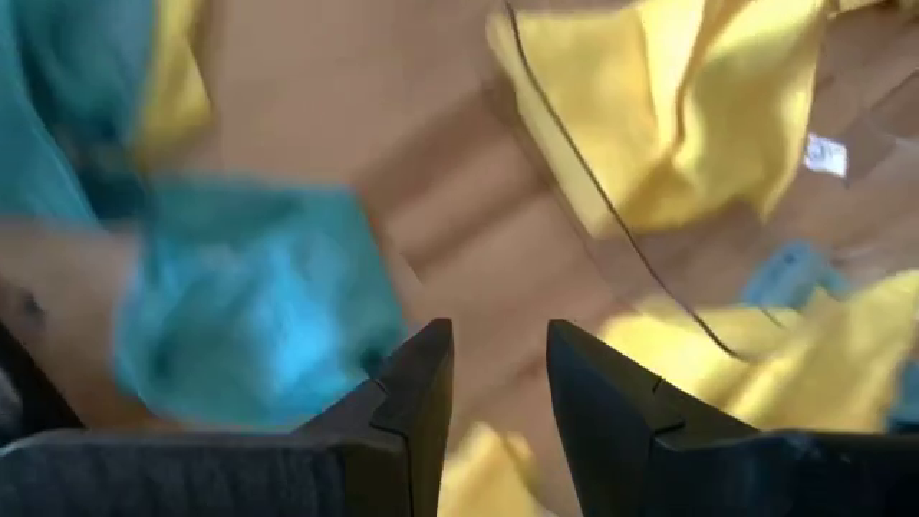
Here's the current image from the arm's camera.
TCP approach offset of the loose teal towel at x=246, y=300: 157 millimetres
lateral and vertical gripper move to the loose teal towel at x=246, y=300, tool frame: 141 millimetres left, then 62 millimetres down
